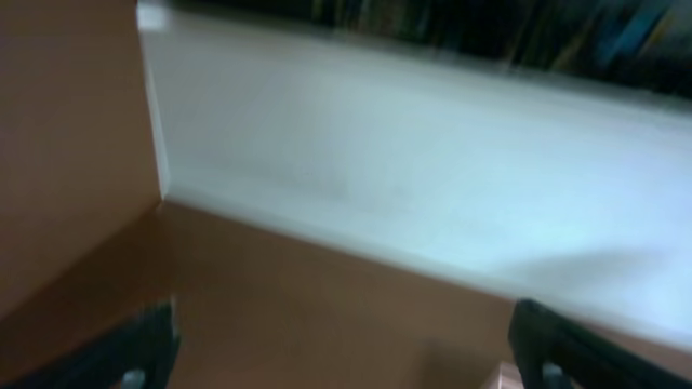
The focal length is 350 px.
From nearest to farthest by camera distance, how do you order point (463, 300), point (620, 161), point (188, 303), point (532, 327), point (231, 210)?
point (532, 327) < point (620, 161) < point (188, 303) < point (463, 300) < point (231, 210)

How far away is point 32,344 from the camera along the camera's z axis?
0.50 meters

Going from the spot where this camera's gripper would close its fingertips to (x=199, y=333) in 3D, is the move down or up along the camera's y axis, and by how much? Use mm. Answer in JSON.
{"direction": "down", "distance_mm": 180}

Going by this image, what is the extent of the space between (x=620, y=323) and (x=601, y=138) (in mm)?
391

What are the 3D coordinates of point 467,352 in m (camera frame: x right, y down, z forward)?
(0.198, 0.258, 0.573)

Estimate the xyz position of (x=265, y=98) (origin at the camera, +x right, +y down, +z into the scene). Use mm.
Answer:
(-145, -172, 624)

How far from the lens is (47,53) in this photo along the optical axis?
0.49 meters

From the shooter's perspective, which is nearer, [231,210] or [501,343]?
[501,343]

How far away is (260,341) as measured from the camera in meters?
0.54

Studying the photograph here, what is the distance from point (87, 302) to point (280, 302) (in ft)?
1.01

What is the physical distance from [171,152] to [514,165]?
0.68 meters

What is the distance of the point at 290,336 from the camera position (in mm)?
558

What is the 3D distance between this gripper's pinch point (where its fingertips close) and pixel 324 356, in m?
0.49

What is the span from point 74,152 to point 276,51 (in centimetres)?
37.0

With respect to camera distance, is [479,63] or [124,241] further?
[124,241]

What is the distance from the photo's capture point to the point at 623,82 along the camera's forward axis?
20.83 inches

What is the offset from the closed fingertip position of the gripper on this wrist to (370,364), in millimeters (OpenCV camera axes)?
(36, 225, 441)

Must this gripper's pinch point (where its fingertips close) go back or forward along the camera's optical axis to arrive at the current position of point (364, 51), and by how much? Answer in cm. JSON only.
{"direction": "forward", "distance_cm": 44.2}

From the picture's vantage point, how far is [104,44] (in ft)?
1.86

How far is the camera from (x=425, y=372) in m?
0.54

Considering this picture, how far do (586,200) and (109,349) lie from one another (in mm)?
659

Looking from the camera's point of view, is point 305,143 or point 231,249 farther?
point 231,249

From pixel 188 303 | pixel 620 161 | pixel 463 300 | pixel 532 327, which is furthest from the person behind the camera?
pixel 463 300

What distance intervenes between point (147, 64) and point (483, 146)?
62.4 centimetres

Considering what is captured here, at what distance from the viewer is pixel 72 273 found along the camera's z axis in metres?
0.60

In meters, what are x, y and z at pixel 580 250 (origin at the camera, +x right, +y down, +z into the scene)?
(0.410, 0.096, 0.612)

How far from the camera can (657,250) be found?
575 millimetres
